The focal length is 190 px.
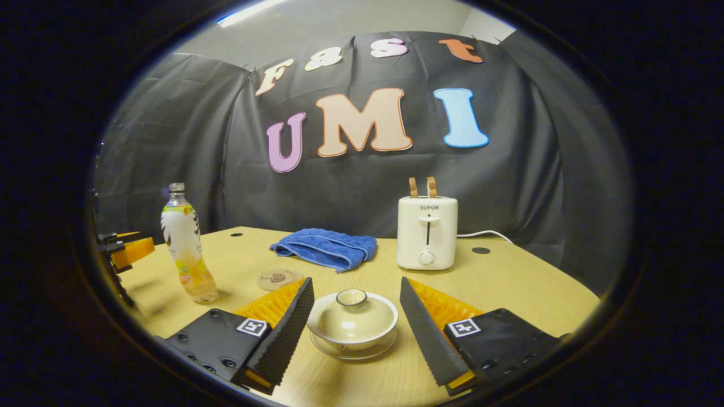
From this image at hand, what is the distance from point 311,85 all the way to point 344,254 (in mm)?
1007

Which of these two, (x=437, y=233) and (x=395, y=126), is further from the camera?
(x=395, y=126)

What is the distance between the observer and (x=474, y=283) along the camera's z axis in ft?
0.987

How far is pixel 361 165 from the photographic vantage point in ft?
2.447

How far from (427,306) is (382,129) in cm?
74.3

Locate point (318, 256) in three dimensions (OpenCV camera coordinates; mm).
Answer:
(-118, 149, 459)

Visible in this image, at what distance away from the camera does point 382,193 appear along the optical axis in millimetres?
736

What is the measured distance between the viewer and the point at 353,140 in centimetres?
73.2

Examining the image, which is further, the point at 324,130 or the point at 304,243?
the point at 324,130

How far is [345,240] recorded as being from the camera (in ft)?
1.734

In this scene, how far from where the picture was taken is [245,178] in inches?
36.72

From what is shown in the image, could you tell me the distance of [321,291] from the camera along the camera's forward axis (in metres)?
0.312

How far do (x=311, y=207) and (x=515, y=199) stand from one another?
90.7cm

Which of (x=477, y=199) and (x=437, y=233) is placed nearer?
(x=437, y=233)

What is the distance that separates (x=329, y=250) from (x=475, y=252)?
0.445 metres

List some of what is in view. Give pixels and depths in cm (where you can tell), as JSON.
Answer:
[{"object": "white toaster", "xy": [427, 232], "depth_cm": 37.4}, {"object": "cream teacup", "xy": [352, 328], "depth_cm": 13.5}, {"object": "wooden table", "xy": [509, 282], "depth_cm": 26.3}, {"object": "clear water bottle", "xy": [186, 249]}, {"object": "round coaster", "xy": [280, 278], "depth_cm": 33.7}, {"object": "folded blue cloth", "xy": [325, 249], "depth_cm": 46.0}]

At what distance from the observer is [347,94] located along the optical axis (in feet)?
2.351

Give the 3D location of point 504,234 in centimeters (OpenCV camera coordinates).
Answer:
(58.4, 12.4, 57.7)
